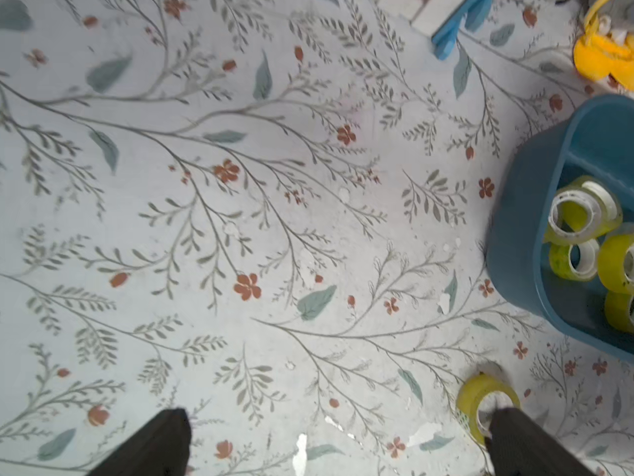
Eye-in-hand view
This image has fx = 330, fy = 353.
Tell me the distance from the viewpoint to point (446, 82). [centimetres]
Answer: Relative to the camera, point (446, 82) sits at a depth of 26.6 centimetres.
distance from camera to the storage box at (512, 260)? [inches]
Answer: From the lens, the storage box at (512, 260) is about 9.1 inches away.
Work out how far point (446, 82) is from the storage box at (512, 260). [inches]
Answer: Point (446, 82) and the storage box at (512, 260) are 5.7 inches apart.
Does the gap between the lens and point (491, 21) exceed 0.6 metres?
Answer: no
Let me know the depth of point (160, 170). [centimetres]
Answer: In this image, the depth of point (160, 170) is roughly 22.8 centimetres.
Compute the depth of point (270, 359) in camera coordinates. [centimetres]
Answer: Point (270, 359) sits 24.1 centimetres from the camera.
